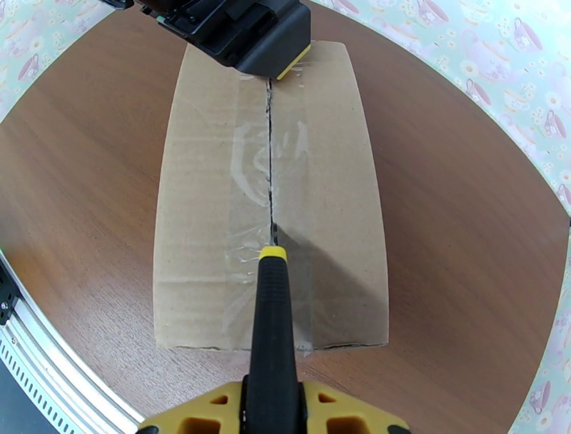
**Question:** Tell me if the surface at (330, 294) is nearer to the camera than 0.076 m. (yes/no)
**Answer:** No.

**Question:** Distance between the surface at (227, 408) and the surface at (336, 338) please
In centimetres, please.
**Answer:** 9.5

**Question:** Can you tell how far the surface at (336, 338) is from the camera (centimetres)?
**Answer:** 14.9

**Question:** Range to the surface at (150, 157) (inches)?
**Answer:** 13.4

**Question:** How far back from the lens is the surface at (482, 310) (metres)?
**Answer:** 0.331

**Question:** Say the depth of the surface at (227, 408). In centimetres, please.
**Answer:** 6.5

